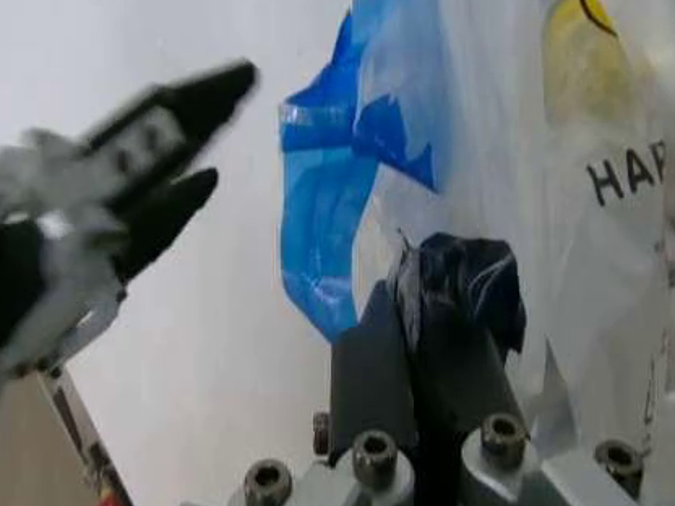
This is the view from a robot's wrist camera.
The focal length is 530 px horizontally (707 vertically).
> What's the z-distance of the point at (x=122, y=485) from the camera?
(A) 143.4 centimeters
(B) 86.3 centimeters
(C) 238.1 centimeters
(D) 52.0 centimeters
(B)
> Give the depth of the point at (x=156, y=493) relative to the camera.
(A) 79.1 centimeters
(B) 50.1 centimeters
(A)
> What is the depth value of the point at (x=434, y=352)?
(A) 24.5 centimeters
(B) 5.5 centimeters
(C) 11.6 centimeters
(C)
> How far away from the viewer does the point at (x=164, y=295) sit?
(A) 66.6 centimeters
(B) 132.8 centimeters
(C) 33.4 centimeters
(A)
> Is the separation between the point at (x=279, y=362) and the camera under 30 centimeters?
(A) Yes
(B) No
(B)
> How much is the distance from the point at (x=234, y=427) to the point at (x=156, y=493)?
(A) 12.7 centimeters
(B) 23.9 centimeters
(B)
